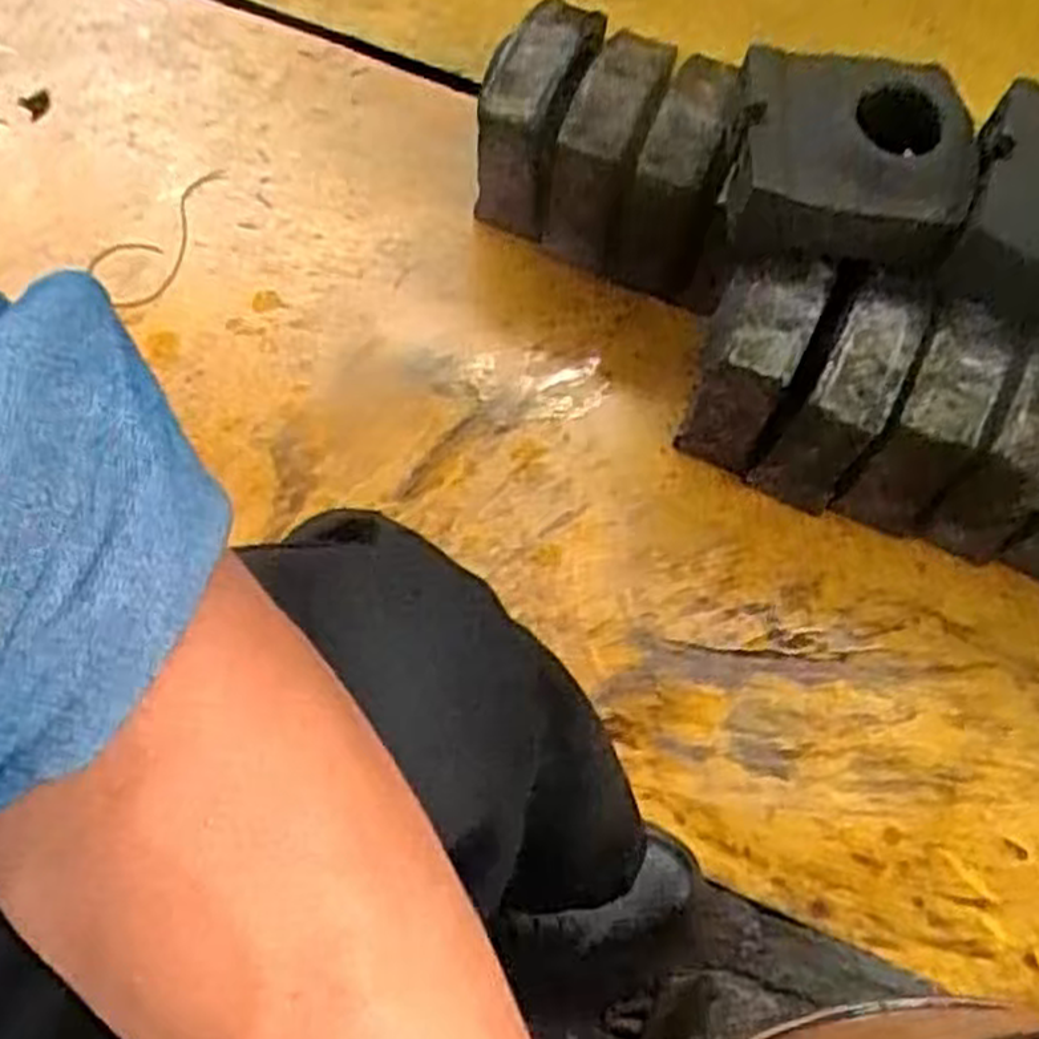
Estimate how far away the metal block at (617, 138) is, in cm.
96.3
